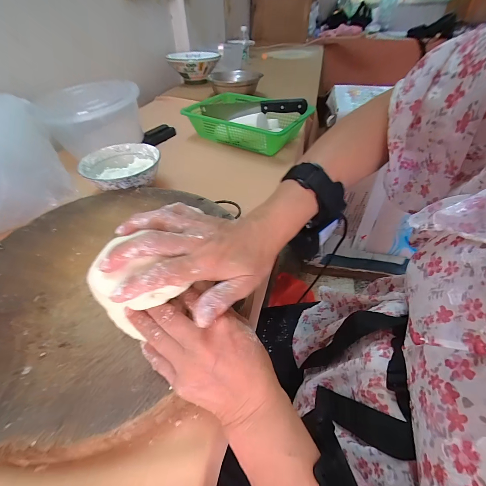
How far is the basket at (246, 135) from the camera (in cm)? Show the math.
Opposite edges: (180, 110), (306, 120)
Physical size ≈ 34.3 cm
Apparent size = sqrt((306 - 180)^2 + (120 - 110)^2) = 126 px
Focal length ≈ 240 px
Distance from the camera = focal length * physical size / apparent size = 240 * 34.3 / 126 = 65.3 cm
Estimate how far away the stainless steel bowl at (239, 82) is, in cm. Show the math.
Opposite edges: (208, 76), (261, 78)
Physical size ≈ 19.3 cm
Apparent size = sqrt((261 - 208)^2 + (78 - 76)^2) = 53 px
Distance from the camera = focal length * physical size / apparent size = 240 * 19.3 / 53 = 87.4 cm
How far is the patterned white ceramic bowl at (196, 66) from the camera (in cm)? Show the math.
Opposite edges: (165, 58), (221, 56)
Physical size ≈ 23.9 cm
Apparent size = sqrt((221 - 165)^2 + (58 - 56)^2) = 56 px
Distance from the camera = focal length * physical size / apparent size = 240 * 23.9 / 56 = 102.4 cm
